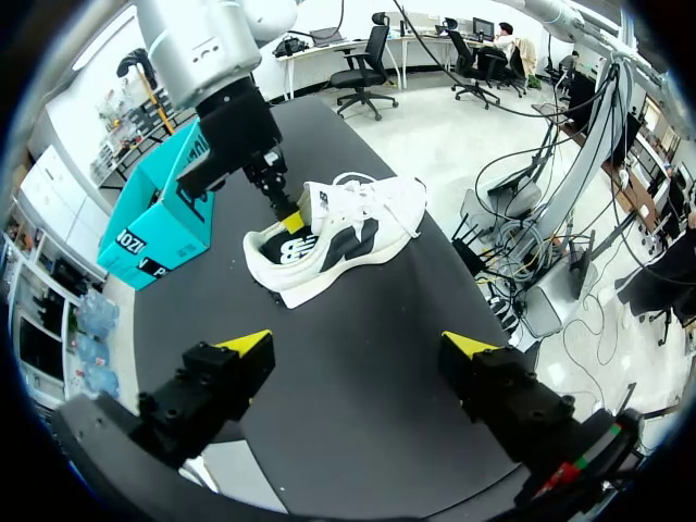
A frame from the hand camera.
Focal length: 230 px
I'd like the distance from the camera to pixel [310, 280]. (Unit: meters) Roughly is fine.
0.31 meters
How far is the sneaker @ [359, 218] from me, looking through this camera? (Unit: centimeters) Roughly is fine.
29 centimeters
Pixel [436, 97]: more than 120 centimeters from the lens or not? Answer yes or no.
yes
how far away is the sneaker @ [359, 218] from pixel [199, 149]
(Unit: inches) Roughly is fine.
20 inches
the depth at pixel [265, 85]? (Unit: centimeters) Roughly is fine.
231 centimeters
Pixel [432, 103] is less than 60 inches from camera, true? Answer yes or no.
no
